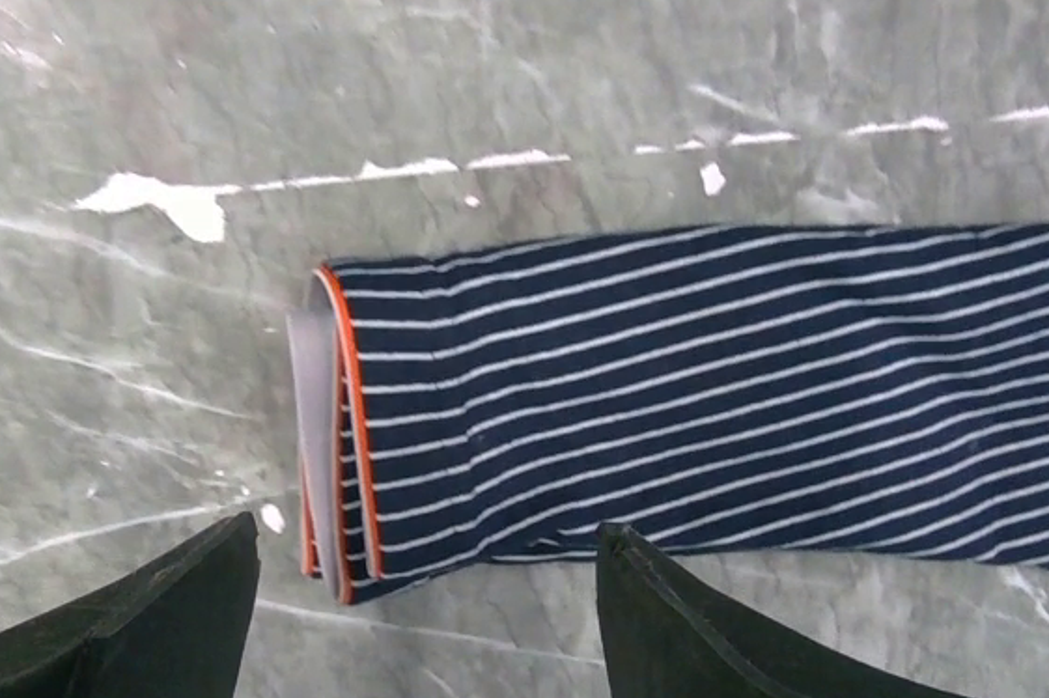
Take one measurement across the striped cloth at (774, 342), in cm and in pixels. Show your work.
Actual size ≈ 8.5 cm
Edge pixels: (772, 228), (780, 547)
Size in the image = sqrt((780 - 772)^2 + (547 - 228)^2) = 319 px
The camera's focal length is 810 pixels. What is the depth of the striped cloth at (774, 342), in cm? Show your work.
Distance = focal length * actual size / size in the image = 810 * 8.5 / 319 = 21.6 cm
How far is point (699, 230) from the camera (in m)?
0.202
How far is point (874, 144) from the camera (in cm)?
20.4
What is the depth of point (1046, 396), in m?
0.220
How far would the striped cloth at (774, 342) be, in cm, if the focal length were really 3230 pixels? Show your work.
Distance = focal length * actual size / size in the image = 3230 * 8.5 / 319 = 86.1 cm
